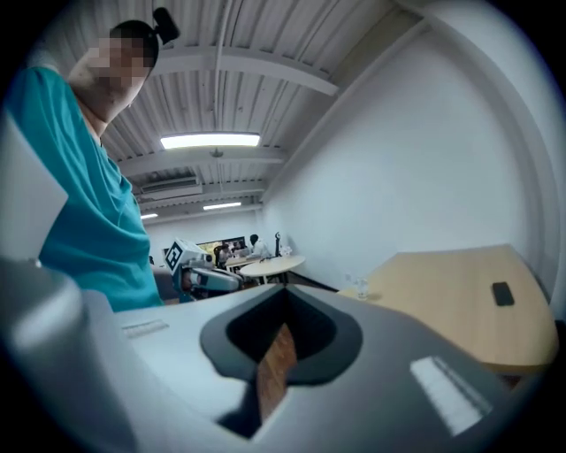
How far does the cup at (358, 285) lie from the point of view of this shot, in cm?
Estimated at 58.5 cm.
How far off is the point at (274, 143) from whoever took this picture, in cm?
236.3 cm.
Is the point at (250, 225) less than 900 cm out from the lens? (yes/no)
Yes.
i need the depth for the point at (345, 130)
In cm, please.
Around 130.0 cm.
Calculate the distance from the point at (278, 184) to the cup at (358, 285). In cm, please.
My estimate is 308.0 cm.
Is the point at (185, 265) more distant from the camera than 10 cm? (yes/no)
Yes.
